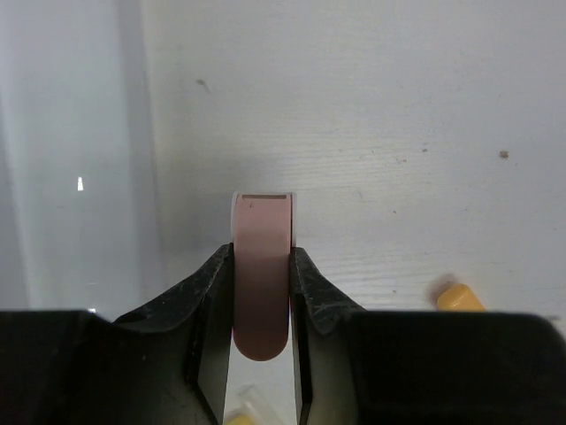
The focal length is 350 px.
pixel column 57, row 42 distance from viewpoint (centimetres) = 20.8
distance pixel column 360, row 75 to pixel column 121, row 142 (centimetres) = 15.6
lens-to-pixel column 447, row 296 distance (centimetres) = 22.1
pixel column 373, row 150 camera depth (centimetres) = 22.4
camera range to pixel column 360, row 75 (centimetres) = 21.9
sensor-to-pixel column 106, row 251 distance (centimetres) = 22.2
